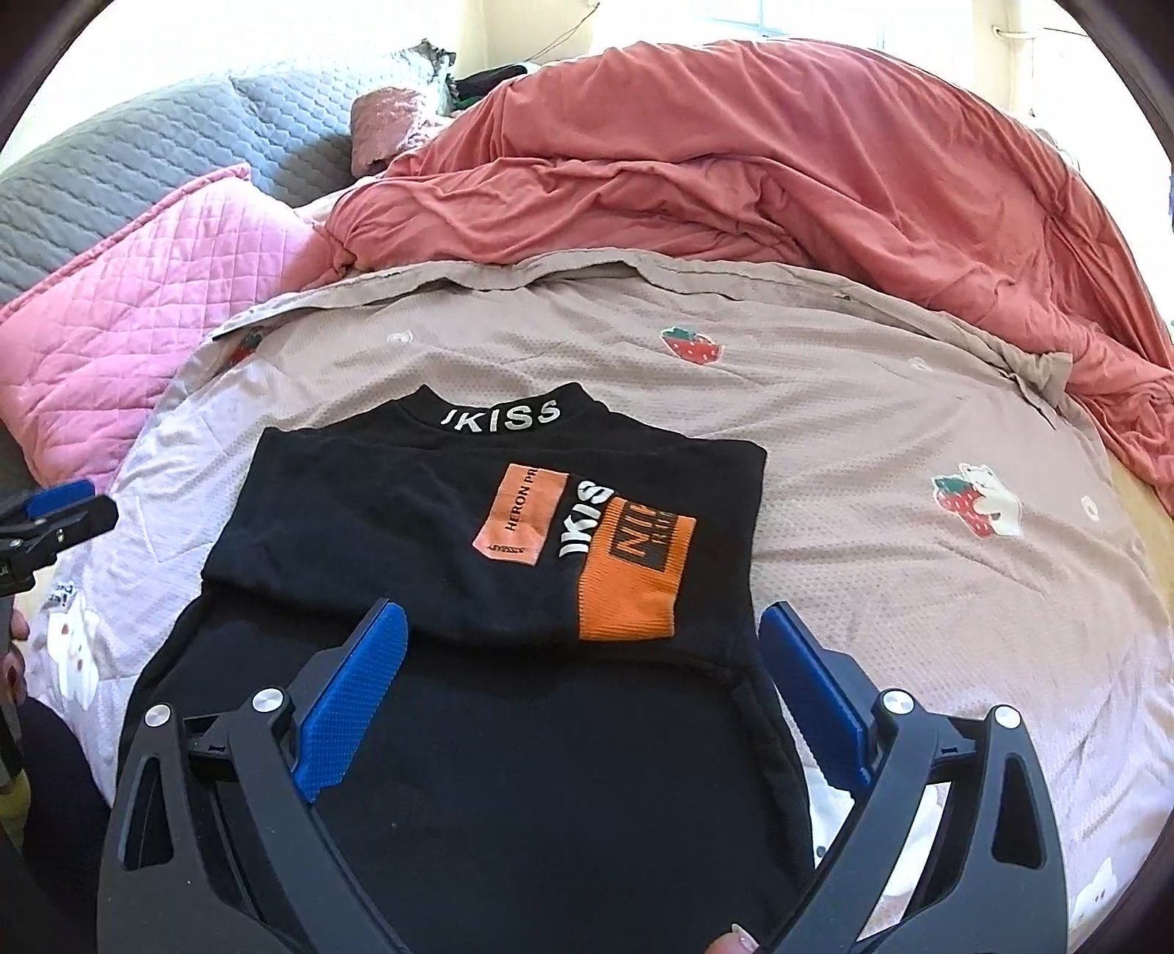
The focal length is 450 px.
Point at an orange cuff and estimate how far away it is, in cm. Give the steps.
Position in the image: (635, 580)
Edges: (584, 565), (680, 584)
Apparent span = √((680 - 584)² + (584 - 565)²) = 98 px
Physical span ≈ 5.3 cm
Distance from the camera = focal length · physical span / apparent span = 450 · 5.3 / 98 = 24.3 cm
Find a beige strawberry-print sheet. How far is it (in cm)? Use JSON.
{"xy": [881, 441], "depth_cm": 31.6}
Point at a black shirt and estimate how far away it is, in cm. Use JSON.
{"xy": [456, 514], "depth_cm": 26.4}
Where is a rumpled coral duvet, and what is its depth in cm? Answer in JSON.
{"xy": [771, 169], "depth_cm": 43.5}
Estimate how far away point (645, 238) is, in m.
0.527
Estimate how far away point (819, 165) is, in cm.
42.7
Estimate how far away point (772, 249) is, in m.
0.524
